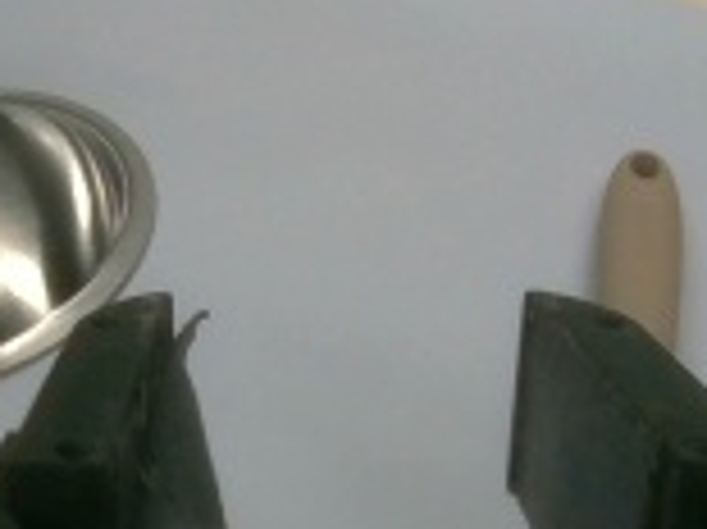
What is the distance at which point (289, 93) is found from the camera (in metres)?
0.369

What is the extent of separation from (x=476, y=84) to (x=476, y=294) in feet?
0.343

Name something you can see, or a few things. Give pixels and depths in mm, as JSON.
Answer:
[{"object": "beige wooden-handled slotted spoon", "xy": [636, 248], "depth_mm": 288}]

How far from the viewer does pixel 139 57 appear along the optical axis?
38.6 cm

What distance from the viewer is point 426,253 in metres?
0.311

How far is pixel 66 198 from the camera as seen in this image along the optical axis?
32.1 centimetres

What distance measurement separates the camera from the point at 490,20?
15.79 inches

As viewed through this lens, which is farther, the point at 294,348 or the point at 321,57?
the point at 321,57

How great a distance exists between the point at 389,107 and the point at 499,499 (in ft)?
0.538

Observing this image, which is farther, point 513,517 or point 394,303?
point 394,303

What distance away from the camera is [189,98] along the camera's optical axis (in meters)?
0.367

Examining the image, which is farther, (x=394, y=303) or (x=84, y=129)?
(x=84, y=129)

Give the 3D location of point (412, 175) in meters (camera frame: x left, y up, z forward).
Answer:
(-0.019, 0.029, 0.336)

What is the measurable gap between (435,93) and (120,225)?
0.416ft

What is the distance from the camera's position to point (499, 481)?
0.252 meters

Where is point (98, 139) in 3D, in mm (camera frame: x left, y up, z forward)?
(91, 44, 345)

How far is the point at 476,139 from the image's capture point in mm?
350

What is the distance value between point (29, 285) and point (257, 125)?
104 mm
